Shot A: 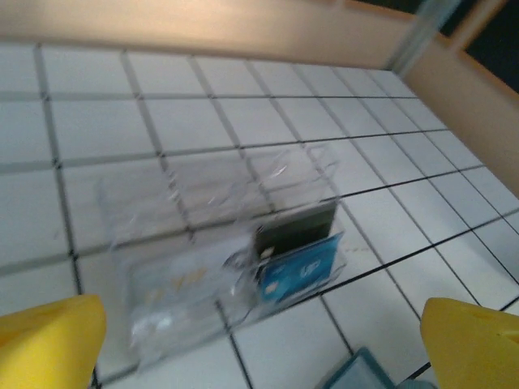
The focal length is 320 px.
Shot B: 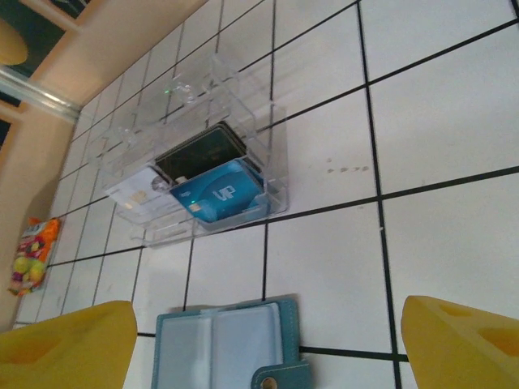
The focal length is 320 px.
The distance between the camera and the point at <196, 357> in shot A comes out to 24.3 cm.
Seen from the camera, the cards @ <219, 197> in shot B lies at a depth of 28.2 cm.
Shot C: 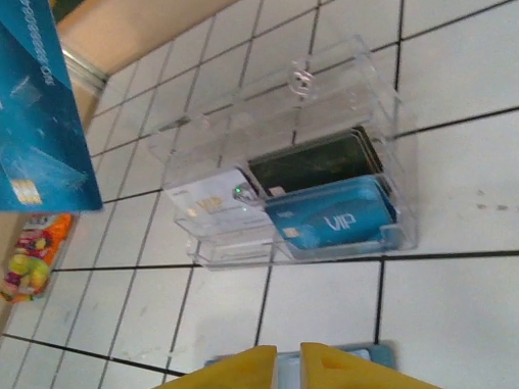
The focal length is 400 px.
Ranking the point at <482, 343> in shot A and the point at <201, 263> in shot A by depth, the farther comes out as the point at <201, 263> in shot A.
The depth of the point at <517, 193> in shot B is 17.2 cm.
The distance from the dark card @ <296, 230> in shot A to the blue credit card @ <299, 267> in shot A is 3.5 cm.
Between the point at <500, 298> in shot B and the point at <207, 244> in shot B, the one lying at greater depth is the point at <207, 244> in shot B.
